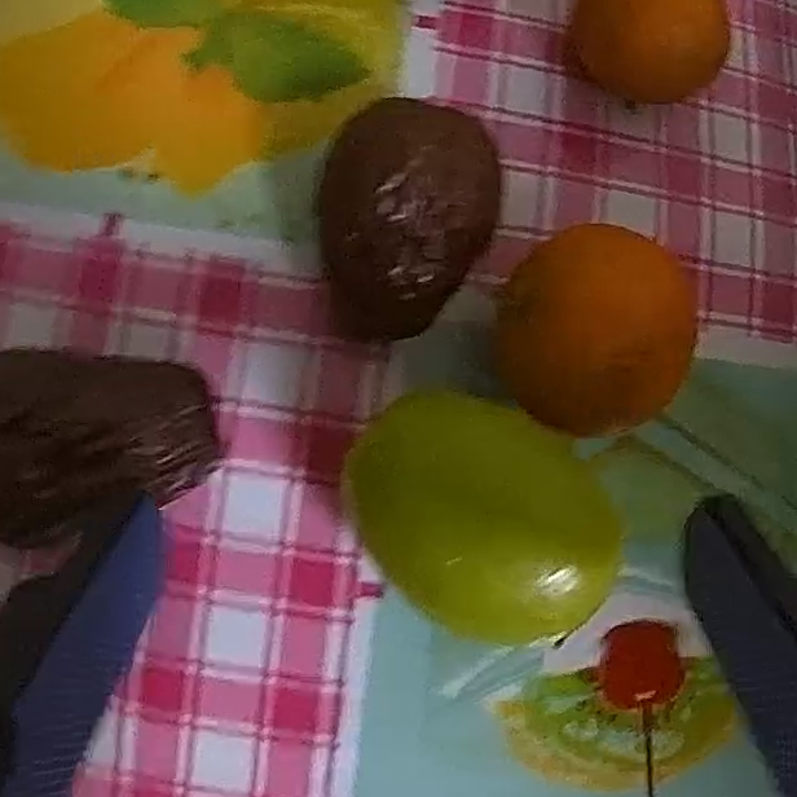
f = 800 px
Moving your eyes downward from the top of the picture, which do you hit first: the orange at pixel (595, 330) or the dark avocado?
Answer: The orange.
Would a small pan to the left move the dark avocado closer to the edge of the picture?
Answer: No.
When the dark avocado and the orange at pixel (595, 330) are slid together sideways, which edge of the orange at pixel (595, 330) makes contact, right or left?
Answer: Left.
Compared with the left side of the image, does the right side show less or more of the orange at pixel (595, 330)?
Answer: More.
